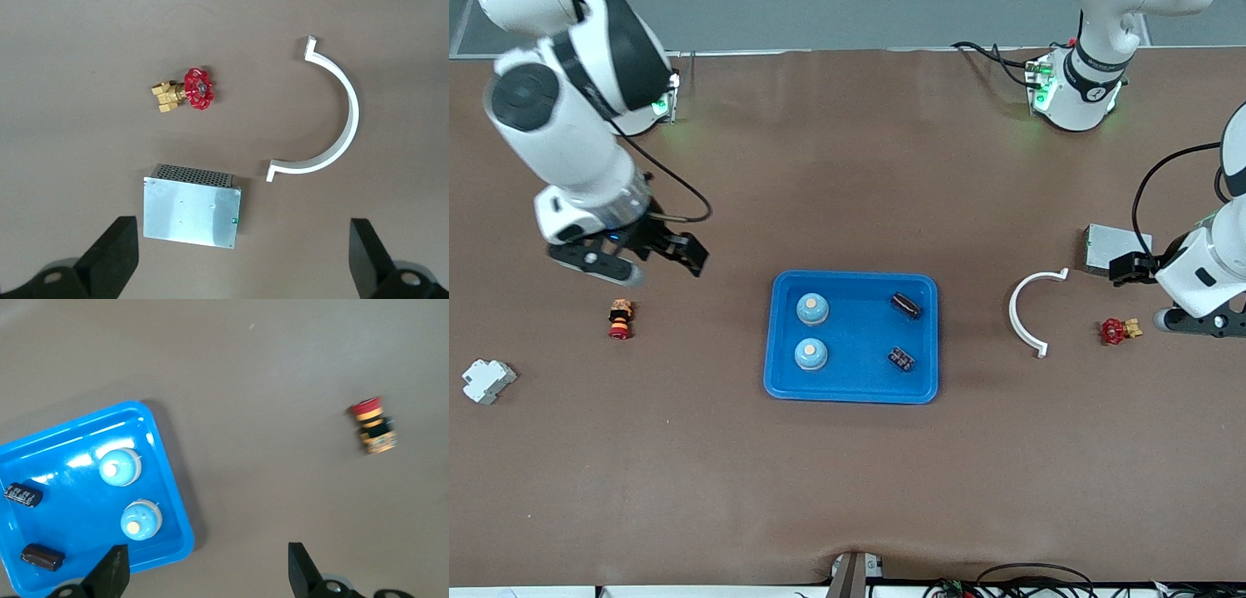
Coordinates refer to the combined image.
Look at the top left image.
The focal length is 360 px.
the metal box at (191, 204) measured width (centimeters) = 12.8
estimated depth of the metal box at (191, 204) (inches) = 19.1
